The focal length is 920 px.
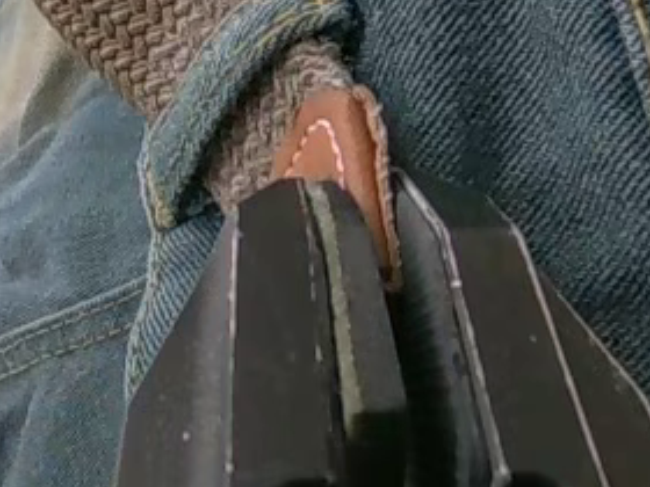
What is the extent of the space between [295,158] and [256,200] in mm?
32

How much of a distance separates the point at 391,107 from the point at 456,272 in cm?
4.3

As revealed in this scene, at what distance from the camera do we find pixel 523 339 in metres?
0.067

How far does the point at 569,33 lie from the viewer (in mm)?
98

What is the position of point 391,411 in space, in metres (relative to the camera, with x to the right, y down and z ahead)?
(0.004, 0.011, 0.062)

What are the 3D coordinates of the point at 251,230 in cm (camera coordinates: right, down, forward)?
(-0.6, -0.1, 7.4)

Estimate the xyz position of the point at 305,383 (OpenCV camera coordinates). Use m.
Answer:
(-0.001, 0.009, 0.062)

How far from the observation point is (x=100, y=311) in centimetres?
21.8

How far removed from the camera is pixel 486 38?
0.105 m

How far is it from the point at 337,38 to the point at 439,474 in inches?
2.59

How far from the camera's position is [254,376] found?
63 millimetres

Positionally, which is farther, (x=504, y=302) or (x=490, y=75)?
(x=490, y=75)

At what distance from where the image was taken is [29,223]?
10.46 inches

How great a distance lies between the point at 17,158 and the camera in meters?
0.287

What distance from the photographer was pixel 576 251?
92 millimetres

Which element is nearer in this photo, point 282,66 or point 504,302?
point 504,302

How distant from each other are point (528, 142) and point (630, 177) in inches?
0.55

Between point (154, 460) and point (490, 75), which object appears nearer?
point (154, 460)

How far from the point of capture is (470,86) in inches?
4.14

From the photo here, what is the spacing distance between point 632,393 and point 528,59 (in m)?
0.048
